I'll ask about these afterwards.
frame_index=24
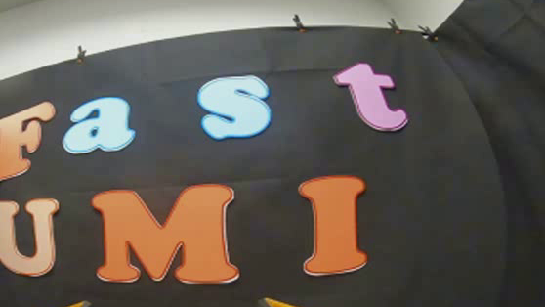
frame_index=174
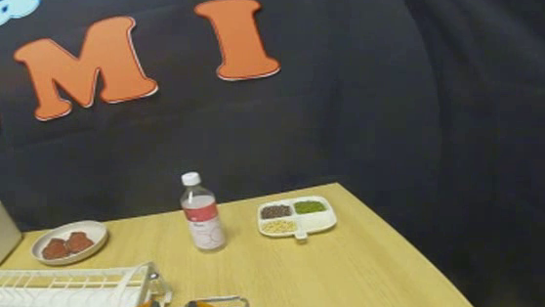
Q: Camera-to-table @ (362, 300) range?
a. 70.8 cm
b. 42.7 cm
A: b
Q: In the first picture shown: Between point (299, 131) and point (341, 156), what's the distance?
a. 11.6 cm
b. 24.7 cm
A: a
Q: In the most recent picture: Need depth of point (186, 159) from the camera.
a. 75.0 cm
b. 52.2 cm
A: a
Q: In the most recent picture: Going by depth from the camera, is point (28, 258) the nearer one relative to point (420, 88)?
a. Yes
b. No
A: a
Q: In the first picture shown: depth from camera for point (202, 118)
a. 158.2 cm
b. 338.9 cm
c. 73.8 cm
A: c
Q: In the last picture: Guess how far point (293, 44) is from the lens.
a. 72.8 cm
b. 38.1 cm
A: a
